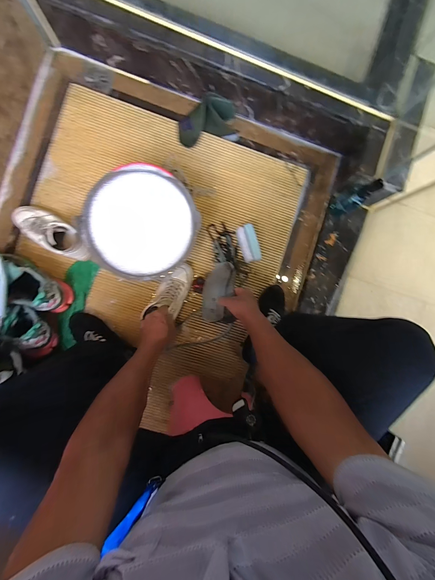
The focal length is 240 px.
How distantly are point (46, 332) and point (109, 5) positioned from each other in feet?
2.855

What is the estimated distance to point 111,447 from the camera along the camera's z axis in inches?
13.03

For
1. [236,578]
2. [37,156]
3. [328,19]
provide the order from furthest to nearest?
[328,19]
[37,156]
[236,578]

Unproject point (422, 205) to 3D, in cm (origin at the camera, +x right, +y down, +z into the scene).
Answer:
(71.3, -29.4, 85.0)

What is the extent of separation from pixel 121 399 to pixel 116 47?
0.967 metres

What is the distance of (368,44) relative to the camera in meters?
0.871

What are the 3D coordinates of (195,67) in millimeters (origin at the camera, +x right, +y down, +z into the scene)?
(-65, -646, 709)

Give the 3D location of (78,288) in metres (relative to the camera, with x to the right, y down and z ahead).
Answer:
(-0.441, -0.005, 0.773)

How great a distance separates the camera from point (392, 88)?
2.355ft

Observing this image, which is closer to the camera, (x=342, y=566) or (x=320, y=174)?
(x=342, y=566)

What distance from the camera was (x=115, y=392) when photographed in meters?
0.396

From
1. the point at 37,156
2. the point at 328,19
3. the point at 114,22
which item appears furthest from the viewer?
the point at 328,19

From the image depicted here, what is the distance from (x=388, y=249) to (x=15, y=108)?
1.314 m

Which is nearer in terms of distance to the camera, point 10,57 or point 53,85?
point 10,57

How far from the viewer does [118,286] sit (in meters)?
0.775

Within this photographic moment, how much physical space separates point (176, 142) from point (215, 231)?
31.9 cm

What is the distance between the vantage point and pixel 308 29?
0.906 m

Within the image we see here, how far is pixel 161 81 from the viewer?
81.5cm

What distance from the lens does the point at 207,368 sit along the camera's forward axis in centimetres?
80.6

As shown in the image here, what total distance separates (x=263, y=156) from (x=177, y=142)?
29.3 cm

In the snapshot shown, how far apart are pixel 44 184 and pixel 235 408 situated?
0.858 m

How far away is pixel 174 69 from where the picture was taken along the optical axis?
0.741 meters

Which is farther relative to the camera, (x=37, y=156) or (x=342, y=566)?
(x=37, y=156)
